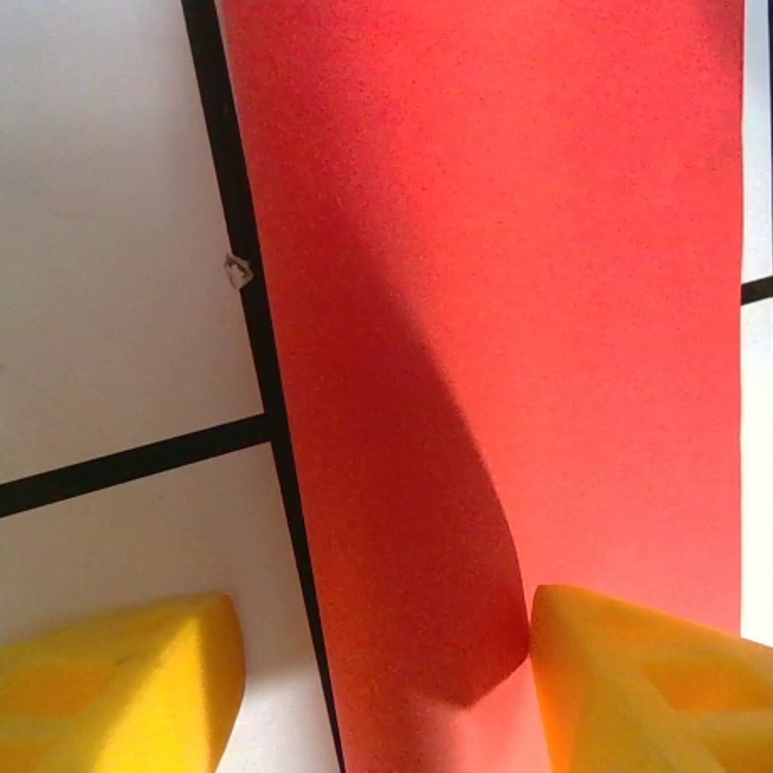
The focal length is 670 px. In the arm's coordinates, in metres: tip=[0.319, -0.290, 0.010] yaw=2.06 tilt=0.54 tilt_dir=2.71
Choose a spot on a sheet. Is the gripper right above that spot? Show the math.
Sheet: pixel (503, 303)
Where the gripper would land: (370, 610)
Gap right in the image ≈ 0.022 m
Gap up in the image ≈ 0.043 m
Image right, in the arm's axes = (cos(yaw), sin(yaw)) = (cos(2.06), sin(2.06)) = (-0.470, 0.883)
Image up, in the arm's axes = (-sin(yaw), cos(yaw)) = (-0.883, -0.470)
Move = gap right × image right + gap up × image up = 0.022 × (-0.470, 0.883) + 0.043 × (-0.883, -0.470) = (-0.048, -0.001) m
Target = tip + move = (0.319, -0.290) + (-0.048, -0.001) = (0.271, -0.291) m
Length of the move = √((-0.048)² + (-0.001)²) = 0.048 m
Lined up (within 0.02 m)? 0.048 ≥ 0.02, so no
